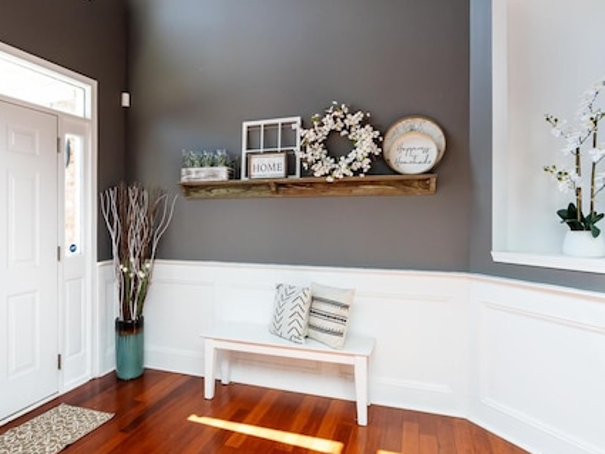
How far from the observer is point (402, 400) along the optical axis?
2.84 metres

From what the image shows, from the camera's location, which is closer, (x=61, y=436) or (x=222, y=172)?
(x=61, y=436)

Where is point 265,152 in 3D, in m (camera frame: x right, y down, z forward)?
(-0.29, -0.56, 2.99)

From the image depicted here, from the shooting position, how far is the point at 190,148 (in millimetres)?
3234

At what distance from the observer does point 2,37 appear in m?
2.31

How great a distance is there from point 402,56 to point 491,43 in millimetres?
541

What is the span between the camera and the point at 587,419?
218 centimetres

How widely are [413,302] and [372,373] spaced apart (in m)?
0.57

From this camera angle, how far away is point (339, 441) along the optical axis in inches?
94.3

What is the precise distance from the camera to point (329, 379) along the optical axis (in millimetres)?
2947

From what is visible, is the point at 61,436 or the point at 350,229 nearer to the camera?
the point at 61,436

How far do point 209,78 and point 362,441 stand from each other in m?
2.76

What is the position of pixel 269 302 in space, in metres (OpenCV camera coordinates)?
(-0.26, 0.56, 3.08)

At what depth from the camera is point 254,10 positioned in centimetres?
306

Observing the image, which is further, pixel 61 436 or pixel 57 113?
pixel 57 113

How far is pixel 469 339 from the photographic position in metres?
2.73

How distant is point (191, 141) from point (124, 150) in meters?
0.64

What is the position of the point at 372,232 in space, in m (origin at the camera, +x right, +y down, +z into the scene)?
(0.48, 0.03, 2.91)

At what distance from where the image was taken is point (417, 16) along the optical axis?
9.07ft

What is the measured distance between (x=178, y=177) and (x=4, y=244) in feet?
4.30

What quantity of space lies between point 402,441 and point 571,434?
0.84m
